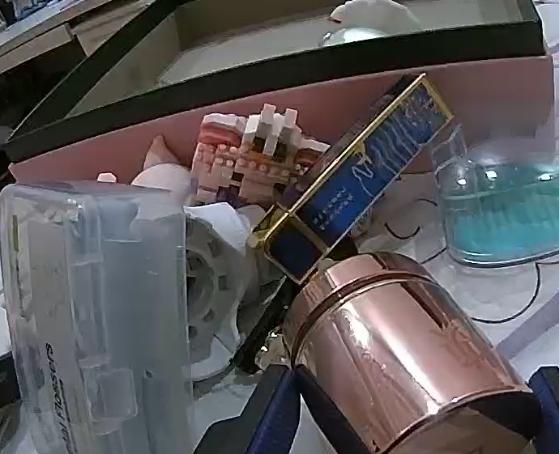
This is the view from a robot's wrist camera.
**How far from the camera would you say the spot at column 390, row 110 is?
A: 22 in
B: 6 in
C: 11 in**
B

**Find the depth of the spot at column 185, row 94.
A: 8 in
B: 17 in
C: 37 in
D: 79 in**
A

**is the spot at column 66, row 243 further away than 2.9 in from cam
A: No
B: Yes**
B

